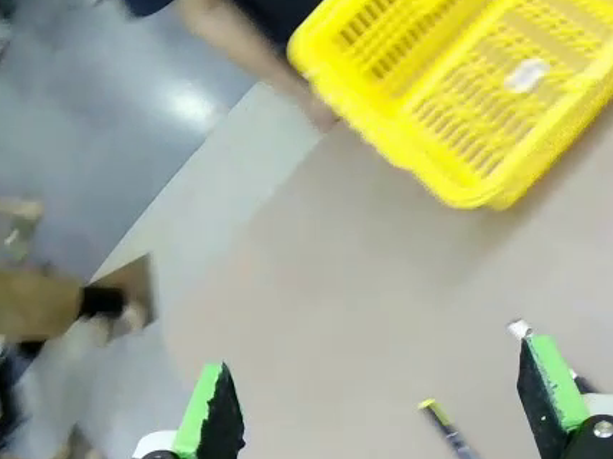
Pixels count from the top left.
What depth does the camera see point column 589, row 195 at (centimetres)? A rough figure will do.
49 cm
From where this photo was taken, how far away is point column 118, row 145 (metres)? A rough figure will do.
2.36 m
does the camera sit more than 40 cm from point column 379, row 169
yes
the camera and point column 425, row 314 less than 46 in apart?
yes
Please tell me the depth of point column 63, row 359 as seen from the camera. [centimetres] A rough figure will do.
220 cm
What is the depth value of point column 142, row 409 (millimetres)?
1890 mm
